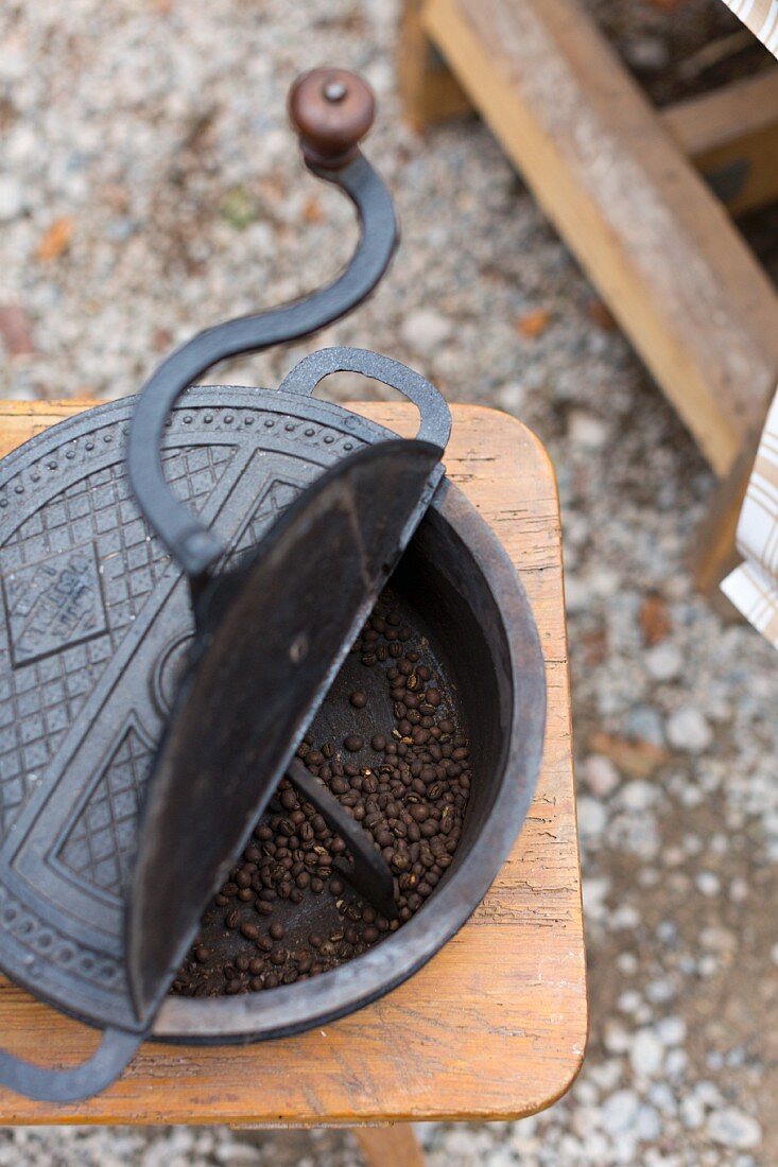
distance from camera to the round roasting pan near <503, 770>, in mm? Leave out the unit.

855

